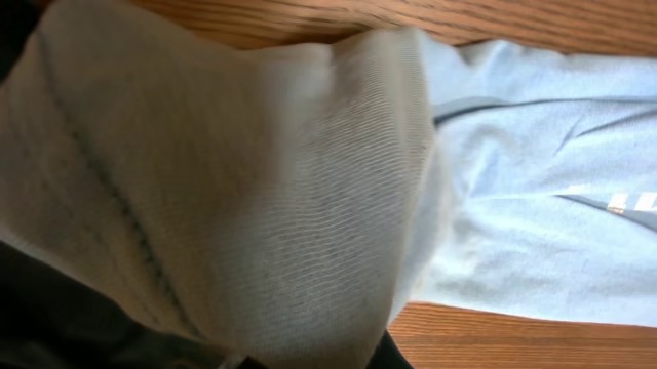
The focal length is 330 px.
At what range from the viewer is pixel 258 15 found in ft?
0.51

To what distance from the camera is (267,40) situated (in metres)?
0.16

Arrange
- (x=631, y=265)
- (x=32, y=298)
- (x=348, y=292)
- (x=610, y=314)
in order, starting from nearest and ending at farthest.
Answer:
(x=348, y=292) < (x=32, y=298) < (x=631, y=265) < (x=610, y=314)

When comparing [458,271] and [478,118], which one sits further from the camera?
[458,271]

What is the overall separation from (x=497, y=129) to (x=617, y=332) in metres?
0.26

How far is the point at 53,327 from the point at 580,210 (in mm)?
337

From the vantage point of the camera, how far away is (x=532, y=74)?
0.600ft

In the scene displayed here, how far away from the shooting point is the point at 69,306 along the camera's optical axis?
0.18m

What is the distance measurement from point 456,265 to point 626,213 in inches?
5.08

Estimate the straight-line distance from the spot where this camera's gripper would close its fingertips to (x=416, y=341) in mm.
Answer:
214

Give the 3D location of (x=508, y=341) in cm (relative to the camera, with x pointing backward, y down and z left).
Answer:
(-28.8, 13.7, -15.6)

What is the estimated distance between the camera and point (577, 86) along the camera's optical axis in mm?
189

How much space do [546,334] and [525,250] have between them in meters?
0.11

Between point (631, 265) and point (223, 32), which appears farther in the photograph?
point (631, 265)

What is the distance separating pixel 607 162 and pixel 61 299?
0.34 m

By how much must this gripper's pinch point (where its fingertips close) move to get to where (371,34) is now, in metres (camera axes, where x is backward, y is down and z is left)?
(-0.065, -0.106, -0.021)

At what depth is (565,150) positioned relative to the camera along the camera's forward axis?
0.21m

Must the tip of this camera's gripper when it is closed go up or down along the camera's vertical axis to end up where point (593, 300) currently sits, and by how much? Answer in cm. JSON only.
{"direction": "down", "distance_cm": 6.1}

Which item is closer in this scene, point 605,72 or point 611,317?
point 605,72

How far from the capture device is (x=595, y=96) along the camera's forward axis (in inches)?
7.65

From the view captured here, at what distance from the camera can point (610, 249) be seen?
9.74 inches

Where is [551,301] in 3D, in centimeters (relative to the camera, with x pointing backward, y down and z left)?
(-26.4, 9.4, -17.8)

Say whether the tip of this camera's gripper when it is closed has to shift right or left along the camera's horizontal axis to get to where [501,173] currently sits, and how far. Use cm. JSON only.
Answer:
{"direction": "right", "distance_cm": 10.7}

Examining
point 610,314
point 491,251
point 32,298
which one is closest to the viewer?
point 32,298

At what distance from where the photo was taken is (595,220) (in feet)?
0.77

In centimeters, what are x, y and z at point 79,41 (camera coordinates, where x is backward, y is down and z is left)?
(-12.7, -5.5, 9.6)

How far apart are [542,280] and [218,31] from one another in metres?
0.28
